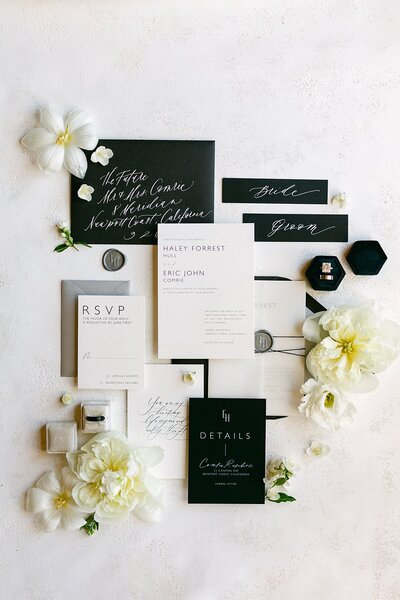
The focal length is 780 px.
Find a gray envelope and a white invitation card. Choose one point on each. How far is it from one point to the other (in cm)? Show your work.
Gray envelope: pixel (72, 316), depth ≈ 102.5 cm
White invitation card: pixel (205, 291), depth ≈ 101.6 cm
Offset in the image plane ≈ 17.9 cm
Depth offset = 102.5 - 101.6 = 0.9 cm
Total distance = sqrt(offset in the image plane^2 + depth offset^2) = sqrt(17.9^2 + 0.9^2) = 17.9 cm
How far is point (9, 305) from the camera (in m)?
1.029
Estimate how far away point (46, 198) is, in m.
1.022
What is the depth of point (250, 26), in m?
1.014
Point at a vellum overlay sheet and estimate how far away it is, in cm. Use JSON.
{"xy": [273, 361], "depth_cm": 103.0}
